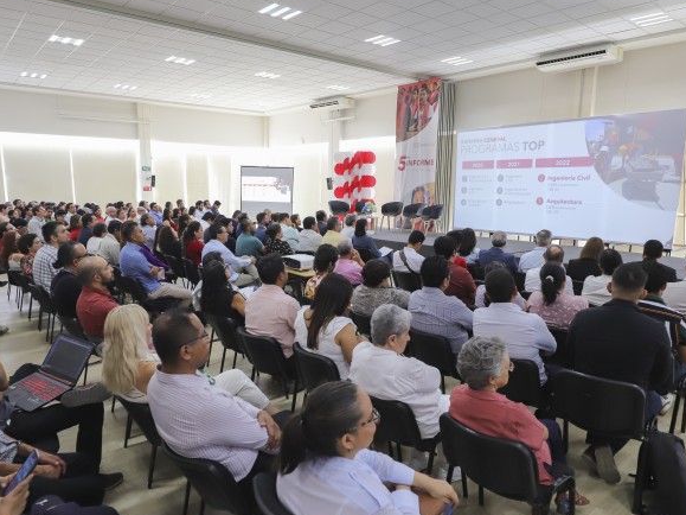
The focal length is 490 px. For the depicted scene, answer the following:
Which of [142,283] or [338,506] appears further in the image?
[142,283]

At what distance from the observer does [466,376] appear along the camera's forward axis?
2013 mm

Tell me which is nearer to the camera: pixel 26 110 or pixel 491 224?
pixel 491 224

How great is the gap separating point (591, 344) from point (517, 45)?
808cm

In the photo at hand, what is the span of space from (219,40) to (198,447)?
28.3ft

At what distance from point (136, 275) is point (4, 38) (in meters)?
6.56

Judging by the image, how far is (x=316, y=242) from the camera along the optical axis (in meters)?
7.33

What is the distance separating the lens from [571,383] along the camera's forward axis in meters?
2.55

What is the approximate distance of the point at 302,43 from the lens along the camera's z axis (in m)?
9.37

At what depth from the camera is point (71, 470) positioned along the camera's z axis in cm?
230

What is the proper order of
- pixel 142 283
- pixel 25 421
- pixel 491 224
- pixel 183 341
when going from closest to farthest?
pixel 183 341, pixel 25 421, pixel 142 283, pixel 491 224

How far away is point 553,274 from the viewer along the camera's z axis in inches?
138

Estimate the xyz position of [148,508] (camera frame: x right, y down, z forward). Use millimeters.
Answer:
(-1037, 1340, 2531)

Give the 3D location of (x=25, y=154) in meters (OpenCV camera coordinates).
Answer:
(-9.29, -2.97, 14.34)

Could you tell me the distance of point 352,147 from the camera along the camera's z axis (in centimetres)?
1558

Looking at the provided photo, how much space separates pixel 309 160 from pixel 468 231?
12.0m

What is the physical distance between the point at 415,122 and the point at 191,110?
27.5 feet

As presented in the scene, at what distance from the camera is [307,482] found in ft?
4.54

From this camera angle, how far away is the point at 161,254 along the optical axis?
7.19 meters

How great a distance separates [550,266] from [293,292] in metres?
3.48

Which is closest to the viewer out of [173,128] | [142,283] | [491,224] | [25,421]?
[25,421]

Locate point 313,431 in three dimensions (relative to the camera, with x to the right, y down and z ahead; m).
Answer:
(-0.08, 0.50, 1.36)
